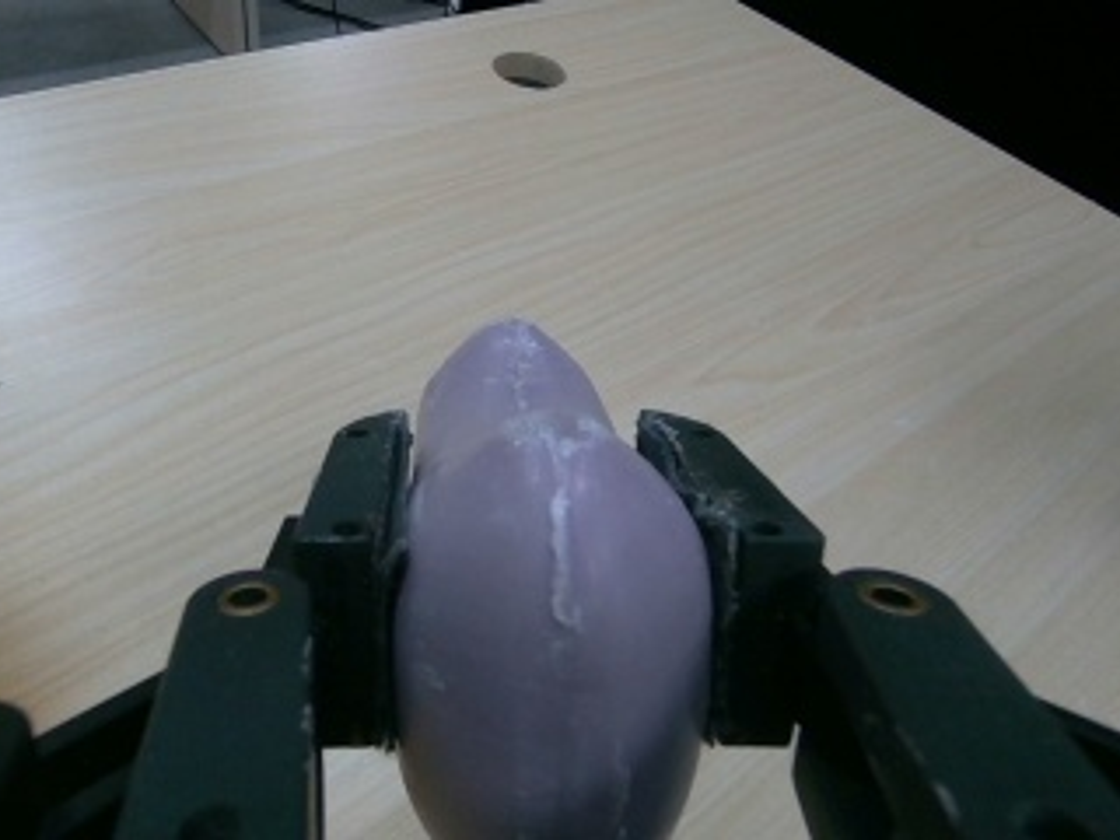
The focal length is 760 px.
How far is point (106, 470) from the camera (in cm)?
26.9
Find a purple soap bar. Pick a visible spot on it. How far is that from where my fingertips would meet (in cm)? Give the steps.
Where the fingertips would meet: pixel (527, 470), depth ≈ 11.4 cm
Purple soap bar: pixel (551, 610), depth ≈ 6.6 cm
Ahead = object depth − fingertip depth = 6.6 − 11.4 = -4.8 cm
Right of the fingertips ≈ -0.2 cm
Down from the fingertips ≈ 0.9 cm
Distance = √(ahead² + right² + down²) = √((-4.8)² + (-0.2)² + 0.9²) = 4.9 cm
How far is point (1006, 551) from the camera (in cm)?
30.1
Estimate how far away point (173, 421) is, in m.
0.29
